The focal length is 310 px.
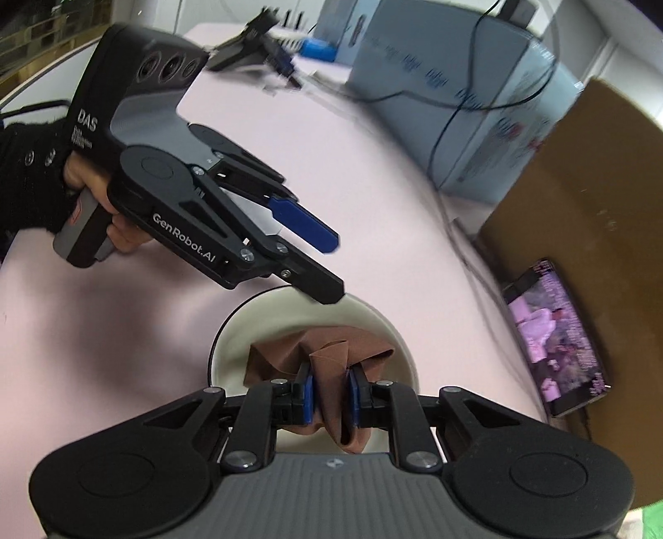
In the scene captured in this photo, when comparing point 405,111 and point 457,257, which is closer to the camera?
point 457,257

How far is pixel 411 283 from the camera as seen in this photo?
29.5 cm

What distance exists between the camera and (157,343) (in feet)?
0.612

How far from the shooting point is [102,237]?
0.553 feet

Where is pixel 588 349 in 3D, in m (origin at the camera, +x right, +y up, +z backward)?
(0.253, -0.055, -0.228)

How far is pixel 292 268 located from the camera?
0.493 ft

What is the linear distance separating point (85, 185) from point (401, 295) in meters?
0.275

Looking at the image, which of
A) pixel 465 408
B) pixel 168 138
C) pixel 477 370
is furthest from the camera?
pixel 477 370

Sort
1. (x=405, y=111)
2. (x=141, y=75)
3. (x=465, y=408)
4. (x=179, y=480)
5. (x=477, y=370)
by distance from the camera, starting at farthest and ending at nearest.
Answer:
(x=405, y=111) > (x=477, y=370) > (x=141, y=75) > (x=465, y=408) > (x=179, y=480)

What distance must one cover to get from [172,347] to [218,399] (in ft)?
0.437

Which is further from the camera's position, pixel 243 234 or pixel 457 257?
pixel 457 257

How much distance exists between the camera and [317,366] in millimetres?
121

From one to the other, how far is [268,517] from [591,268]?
340 millimetres

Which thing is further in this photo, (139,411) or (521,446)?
(139,411)

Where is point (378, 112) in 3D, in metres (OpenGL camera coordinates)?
(0.088, 0.361, -0.535)

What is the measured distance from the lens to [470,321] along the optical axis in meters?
0.292

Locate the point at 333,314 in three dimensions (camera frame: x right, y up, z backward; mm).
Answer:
(0, -12, -180)

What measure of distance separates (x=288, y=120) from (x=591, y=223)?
43.1 cm

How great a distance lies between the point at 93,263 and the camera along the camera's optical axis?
188mm

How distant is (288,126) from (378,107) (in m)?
0.234

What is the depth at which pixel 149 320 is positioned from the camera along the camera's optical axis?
193 mm

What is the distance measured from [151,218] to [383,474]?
0.123 meters

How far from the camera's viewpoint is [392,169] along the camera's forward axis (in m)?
0.419
